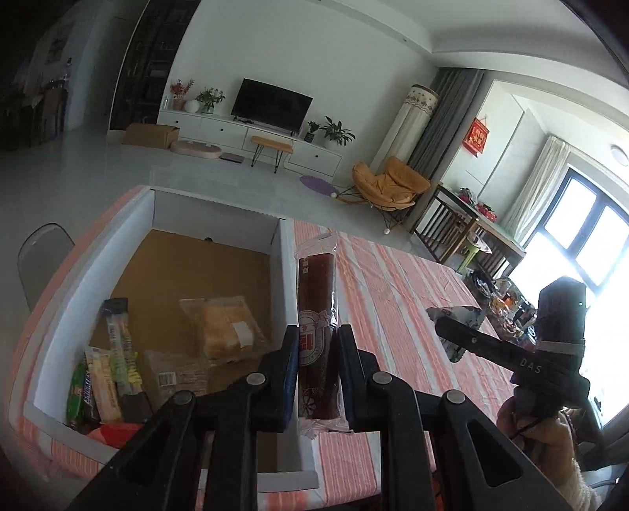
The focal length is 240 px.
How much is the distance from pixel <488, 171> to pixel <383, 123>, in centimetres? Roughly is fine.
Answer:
About 150 centimetres.
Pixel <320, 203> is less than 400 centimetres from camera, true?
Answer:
Yes.
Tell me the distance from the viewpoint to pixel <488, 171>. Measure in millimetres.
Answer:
I'd say 2328 millimetres.
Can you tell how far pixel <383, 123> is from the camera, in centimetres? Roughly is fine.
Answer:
That's 261 centimetres.
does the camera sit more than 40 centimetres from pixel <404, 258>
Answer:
Yes.
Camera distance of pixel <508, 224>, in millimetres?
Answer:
Its depth is about 2635 millimetres.
